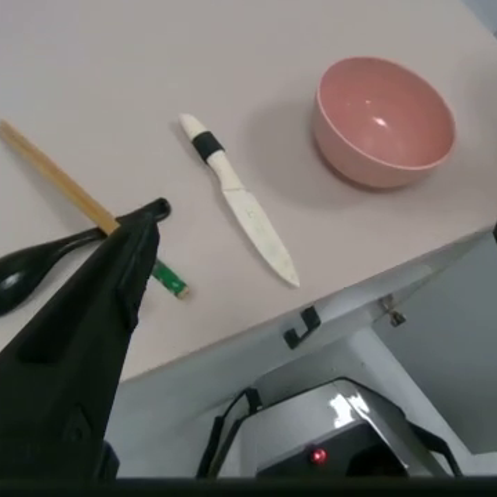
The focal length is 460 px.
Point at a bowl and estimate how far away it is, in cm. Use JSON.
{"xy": [384, 126], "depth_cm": 51.2}
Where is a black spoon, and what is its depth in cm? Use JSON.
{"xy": [3, 283], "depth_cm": 32.3}
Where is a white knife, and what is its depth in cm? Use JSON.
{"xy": [242, 202], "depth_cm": 42.4}
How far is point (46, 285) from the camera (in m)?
0.351
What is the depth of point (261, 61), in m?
0.540
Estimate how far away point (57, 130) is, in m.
0.421
